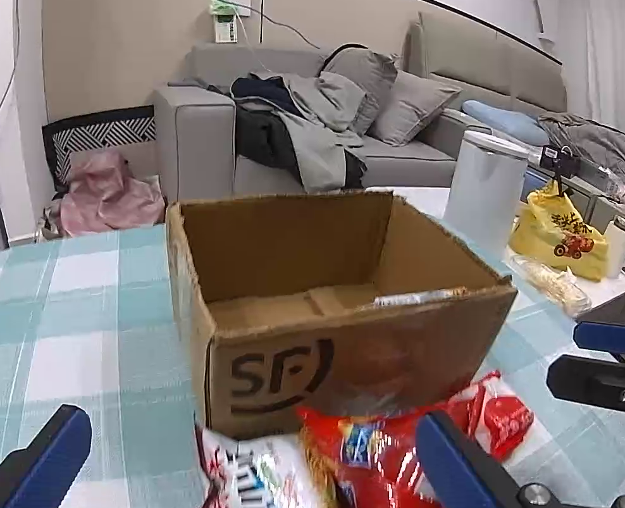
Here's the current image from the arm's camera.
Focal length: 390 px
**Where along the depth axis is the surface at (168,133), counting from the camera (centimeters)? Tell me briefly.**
In camera coordinates, the surface at (168,133) has a depth of 132.9cm.

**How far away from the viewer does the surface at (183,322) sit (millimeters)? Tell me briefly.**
The distance between the lens and the surface at (183,322) is 260mm.

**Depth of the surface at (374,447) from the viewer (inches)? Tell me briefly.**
Along the camera's viewing axis, the surface at (374,447) is 6.4in out.

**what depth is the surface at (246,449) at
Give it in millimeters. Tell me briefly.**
Relative to the camera, the surface at (246,449) sits at a depth of 182mm.

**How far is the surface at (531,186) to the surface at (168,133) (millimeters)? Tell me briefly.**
From the surface at (531,186) to the surface at (168,133) it is 1244mm.

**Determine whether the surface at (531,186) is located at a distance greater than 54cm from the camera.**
yep

